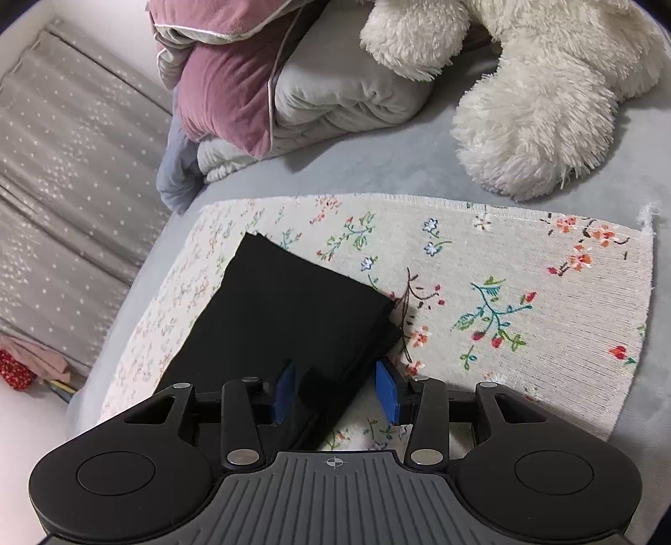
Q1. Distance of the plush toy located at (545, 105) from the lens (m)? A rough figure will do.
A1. Roughly 0.10 m.

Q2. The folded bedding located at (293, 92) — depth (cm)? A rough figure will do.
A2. Roughly 24 cm.

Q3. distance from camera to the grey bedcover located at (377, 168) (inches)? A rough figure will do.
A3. Roughly 9 in.

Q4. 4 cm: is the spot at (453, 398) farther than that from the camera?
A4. Yes.

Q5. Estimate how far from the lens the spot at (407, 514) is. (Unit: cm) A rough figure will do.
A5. Roughly 4 cm.

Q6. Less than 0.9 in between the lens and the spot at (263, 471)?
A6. No.

